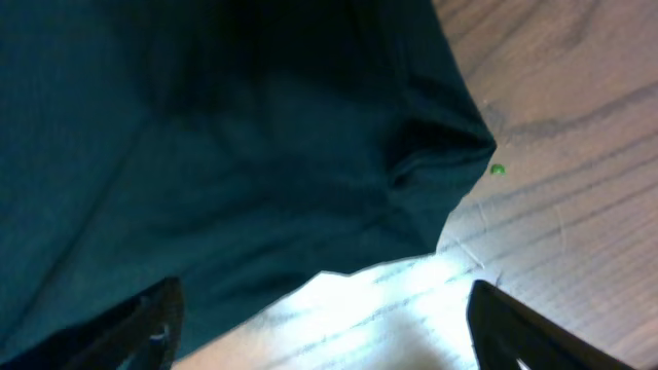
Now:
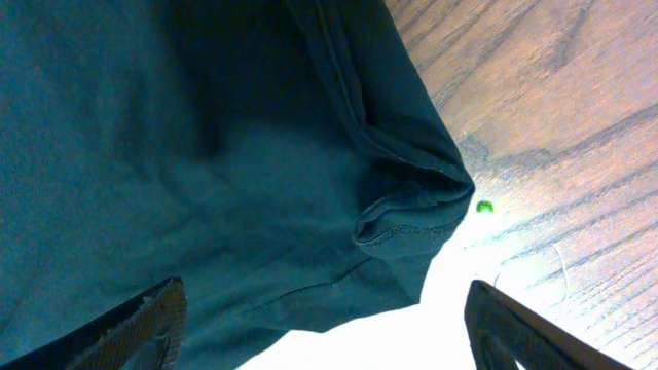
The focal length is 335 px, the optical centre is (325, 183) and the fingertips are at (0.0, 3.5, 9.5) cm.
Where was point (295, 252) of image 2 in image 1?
[329, 203]
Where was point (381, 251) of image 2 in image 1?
[408, 203]
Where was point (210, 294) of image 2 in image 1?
[249, 239]
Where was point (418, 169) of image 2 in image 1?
[449, 128]
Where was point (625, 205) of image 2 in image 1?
[619, 172]
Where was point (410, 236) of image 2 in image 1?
[435, 189]
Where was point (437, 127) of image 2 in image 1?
[465, 94]
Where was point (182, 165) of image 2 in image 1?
[230, 121]
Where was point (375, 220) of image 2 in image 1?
[407, 174]
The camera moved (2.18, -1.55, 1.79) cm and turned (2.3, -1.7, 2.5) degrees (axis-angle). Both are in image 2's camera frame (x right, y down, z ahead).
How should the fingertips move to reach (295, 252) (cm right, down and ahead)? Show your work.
In image 1: (329, 203)
Lens distortion: small
Without the rotation = (329, 203) rotated by (-2.3, 1.7, -2.5) degrees = (340, 216)
Disparity in x = 340 - 295 = 45 px
Pixels from centre = 340 - 325 = 15 px
Depth = (focal length × move right - pixels from centre × move ahead) / disparity = (335 × 2.18 - 15 × 1.79) / 45 = (730.3 - 26.85) / 45 = 703.45 / 45 = 15.6 cm
Right of the camera = (x - centre x) × depth / focal length = (295 - 325) × 15.6 / 335 = -1.4 cm
Down from the camera = (y - centre y) × depth / focal length = (252 - 183) × 15.6 / 335 = 3.2 cm
From the fingertips = (right, down, depth) - fingertips = (-1.4, 3.2, 15.6) - (0.0, 3.5, 9.5) = (-1.4, -0.3, 6.1) cm
Would the fingertips close on that exact spot? no
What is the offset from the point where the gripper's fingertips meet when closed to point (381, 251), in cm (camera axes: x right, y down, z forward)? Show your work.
In image 1: (408, 203)
Lens distortion: small
Without the rotation = (408, 203) rotated by (-2.3, 1.7, -2.5) degrees = (420, 213)
Disparity in x = 420 - 381 = 39 px
Pixels from centre = 420 - 325 = 95 px
Depth = (focal length × move right - pixels from centre × move ahead) / disparity = (335 × 2.18 - 95 × 1.79) / 39 = (730.3 - 170.05) / 39 = 560.25 / 39 = 14.4 cm
Right of the camera = (x - centre x) × depth / focal length = (381 - 325) × 14.4 / 335 = 2.4 cm
Down from the camera = (y - centre y) × depth / focal length = (251 - 183) × 14.4 / 335 = 2.9 cm
From the fingertips = (right, down, depth) - fingertips = (2.4, 2.9, 14.4) - (0.0, 3.5, 9.5) = (2.4, -0.6, 4.9) cm
Would the fingertips close on that exact spot? no
